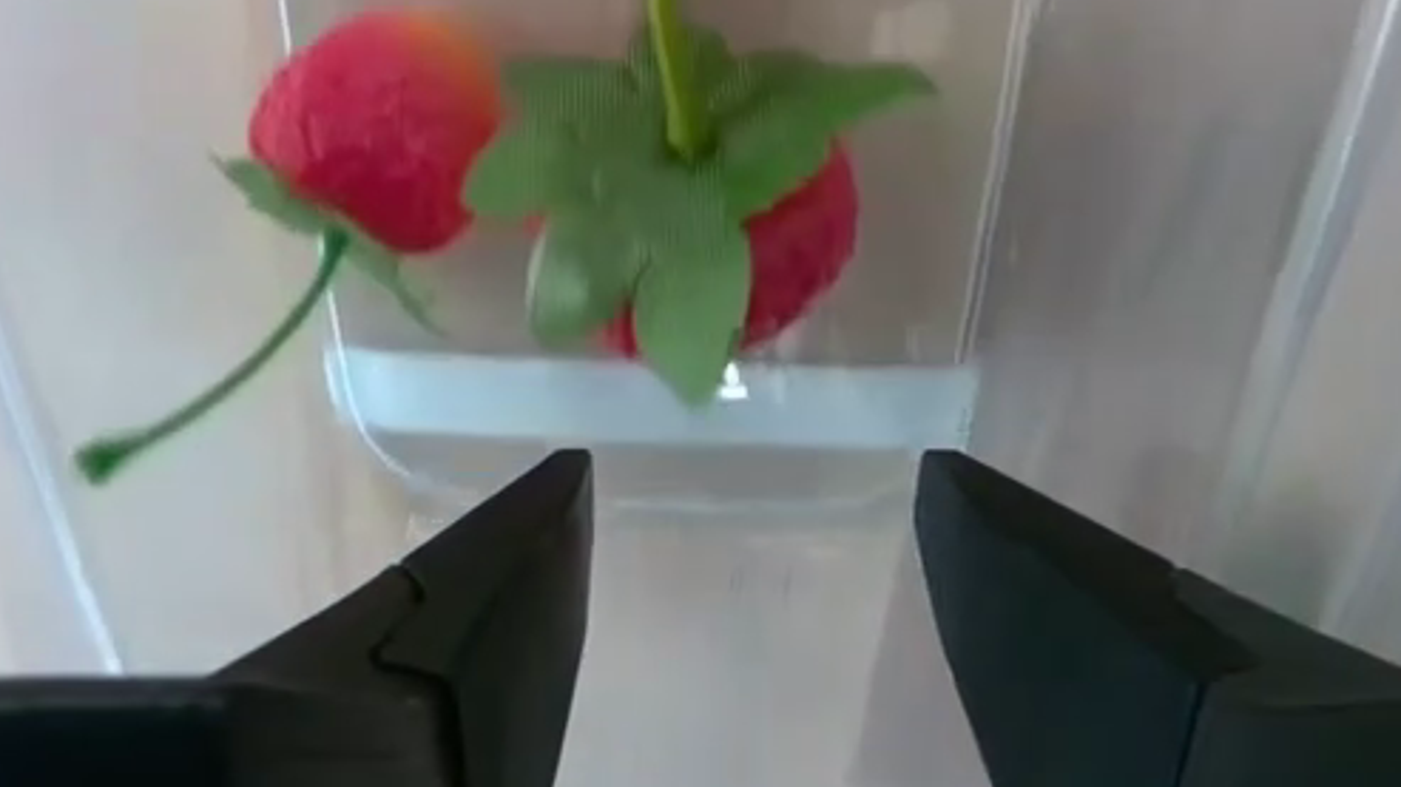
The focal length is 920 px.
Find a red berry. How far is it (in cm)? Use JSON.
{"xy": [376, 115], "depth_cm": 8.9}
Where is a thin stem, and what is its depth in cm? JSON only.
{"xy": [109, 453], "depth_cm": 12.0}
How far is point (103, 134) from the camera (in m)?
0.104
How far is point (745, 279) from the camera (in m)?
0.095
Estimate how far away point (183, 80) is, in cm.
10.1
